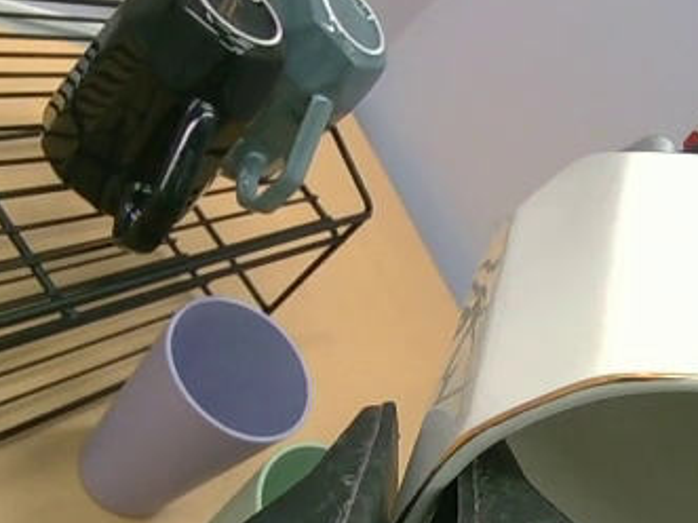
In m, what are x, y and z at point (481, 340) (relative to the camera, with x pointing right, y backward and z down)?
(0.021, -0.129, 0.013)

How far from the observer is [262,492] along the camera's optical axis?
40.5 cm

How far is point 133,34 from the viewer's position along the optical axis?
38.5cm

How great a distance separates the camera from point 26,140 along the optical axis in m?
0.617

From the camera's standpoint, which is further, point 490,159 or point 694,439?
point 490,159

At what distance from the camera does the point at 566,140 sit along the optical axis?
81.1 cm

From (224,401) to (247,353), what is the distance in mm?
37

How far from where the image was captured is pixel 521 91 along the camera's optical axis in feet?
2.768

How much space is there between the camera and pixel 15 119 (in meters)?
0.623

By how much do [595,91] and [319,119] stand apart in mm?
425

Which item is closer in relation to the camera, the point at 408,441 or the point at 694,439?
the point at 694,439

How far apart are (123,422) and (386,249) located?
0.436 m

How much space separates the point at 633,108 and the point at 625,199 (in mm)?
667

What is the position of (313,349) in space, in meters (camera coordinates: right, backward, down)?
(-0.028, -0.680, 0.072)

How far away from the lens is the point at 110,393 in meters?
0.530

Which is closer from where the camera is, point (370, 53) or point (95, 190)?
point (95, 190)

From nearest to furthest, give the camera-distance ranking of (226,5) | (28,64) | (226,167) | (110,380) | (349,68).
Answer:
1. (226,5)
2. (349,68)
3. (226,167)
4. (110,380)
5. (28,64)

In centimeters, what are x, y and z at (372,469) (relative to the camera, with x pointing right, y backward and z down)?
(0.3, -11.1, 2.8)

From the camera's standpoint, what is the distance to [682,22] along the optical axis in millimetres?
741

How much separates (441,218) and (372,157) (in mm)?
105

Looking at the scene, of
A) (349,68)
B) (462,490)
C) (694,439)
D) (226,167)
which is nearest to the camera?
(462,490)

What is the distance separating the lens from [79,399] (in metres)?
0.510

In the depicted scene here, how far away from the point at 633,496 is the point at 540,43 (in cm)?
73.0
